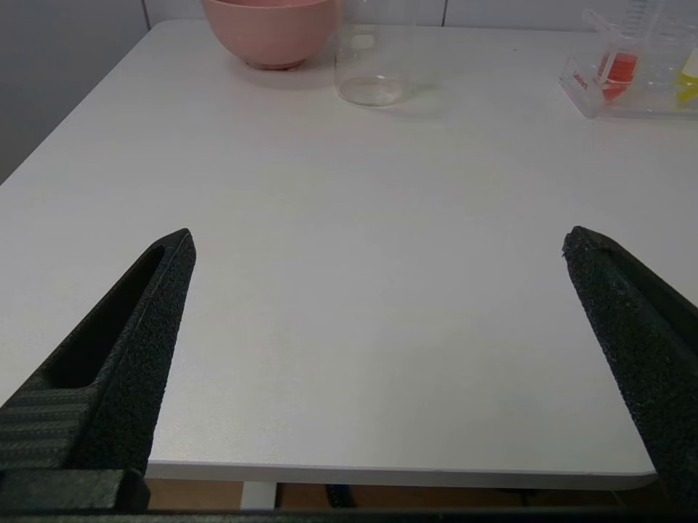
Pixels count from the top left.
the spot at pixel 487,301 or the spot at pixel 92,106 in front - the spot at pixel 487,301
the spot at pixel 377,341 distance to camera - 257 millimeters
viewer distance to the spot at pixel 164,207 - 339 millimeters
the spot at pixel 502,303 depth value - 277 millimeters
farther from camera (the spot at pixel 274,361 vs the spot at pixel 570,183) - the spot at pixel 570,183
